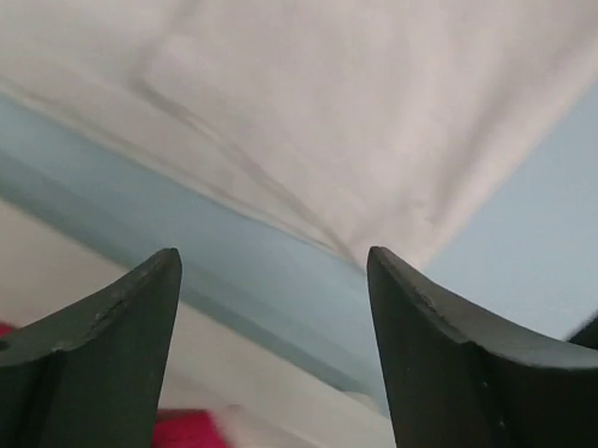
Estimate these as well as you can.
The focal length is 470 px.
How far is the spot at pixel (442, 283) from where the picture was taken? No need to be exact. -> 23cm.
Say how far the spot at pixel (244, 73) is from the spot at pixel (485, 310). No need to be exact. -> About 13cm.
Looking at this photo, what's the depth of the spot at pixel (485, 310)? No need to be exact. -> Roughly 10cm from the viewpoint.
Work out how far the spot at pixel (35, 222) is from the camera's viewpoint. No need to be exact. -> That's 20cm.
